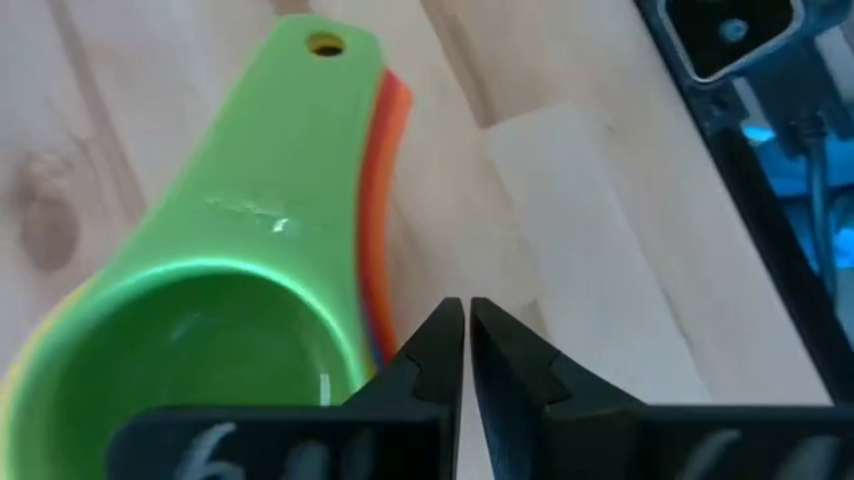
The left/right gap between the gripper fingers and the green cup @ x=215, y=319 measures 0.063 metres left.
